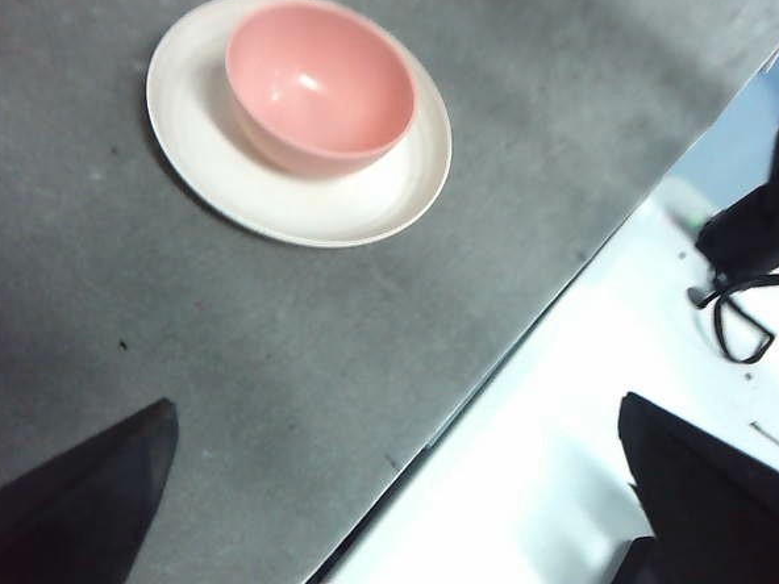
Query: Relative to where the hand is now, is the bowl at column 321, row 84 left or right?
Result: left
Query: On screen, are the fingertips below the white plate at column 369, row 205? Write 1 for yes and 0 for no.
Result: 1
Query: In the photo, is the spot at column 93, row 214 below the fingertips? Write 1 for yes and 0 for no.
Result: 0
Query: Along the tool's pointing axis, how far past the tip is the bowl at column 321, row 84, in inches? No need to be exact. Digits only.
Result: 14
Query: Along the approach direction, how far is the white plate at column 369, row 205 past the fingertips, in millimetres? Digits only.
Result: 292
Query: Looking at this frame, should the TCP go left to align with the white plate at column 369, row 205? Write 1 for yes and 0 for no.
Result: 1
